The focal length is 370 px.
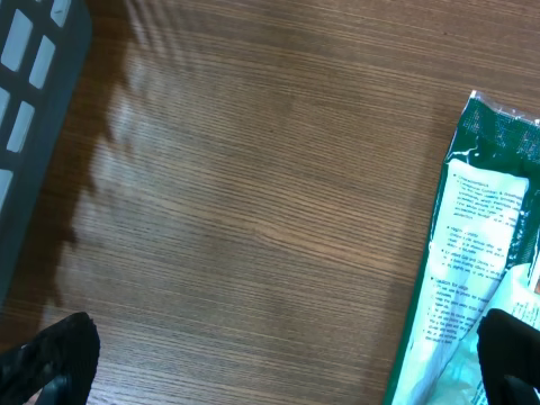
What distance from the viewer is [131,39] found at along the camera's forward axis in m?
0.256

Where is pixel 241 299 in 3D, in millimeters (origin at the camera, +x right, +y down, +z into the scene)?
(-18, 63, 239)

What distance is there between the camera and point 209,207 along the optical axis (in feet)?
0.801

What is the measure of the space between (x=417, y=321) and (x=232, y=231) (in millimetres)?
130

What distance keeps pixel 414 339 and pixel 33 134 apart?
0.254m

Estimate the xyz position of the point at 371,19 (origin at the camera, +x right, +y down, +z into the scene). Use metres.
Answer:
(0.072, -0.129, 0.254)

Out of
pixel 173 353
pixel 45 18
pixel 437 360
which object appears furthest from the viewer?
pixel 173 353

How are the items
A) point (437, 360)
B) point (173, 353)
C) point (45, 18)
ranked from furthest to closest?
point (173, 353) > point (437, 360) > point (45, 18)

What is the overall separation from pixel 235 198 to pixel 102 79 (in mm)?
122

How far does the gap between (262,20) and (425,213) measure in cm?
17.4

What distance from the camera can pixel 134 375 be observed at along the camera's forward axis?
0.237 m

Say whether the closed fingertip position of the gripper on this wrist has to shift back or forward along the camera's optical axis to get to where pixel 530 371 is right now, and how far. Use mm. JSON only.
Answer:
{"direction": "back", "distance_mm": 25}

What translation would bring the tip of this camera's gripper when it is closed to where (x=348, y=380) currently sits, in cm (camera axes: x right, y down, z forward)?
(4.7, 8.2, 13.8)

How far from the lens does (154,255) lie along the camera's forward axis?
0.243 m

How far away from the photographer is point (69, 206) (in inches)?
9.70

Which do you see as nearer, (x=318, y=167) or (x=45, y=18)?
(x=45, y=18)

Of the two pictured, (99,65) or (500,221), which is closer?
(500,221)

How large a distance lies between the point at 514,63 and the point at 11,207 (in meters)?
0.338

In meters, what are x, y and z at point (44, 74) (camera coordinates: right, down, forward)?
(-0.123, -0.070, 0.205)

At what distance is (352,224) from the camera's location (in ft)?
0.791

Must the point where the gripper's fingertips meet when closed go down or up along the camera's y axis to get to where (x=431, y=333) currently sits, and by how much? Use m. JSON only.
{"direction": "down", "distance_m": 0.047}

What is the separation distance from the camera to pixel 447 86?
248 millimetres

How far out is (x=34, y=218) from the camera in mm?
246

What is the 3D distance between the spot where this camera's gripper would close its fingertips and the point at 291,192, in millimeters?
154

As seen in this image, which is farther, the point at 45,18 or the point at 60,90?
the point at 60,90

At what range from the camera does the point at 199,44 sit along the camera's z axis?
25.4 cm

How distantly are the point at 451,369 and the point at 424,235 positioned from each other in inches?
3.28
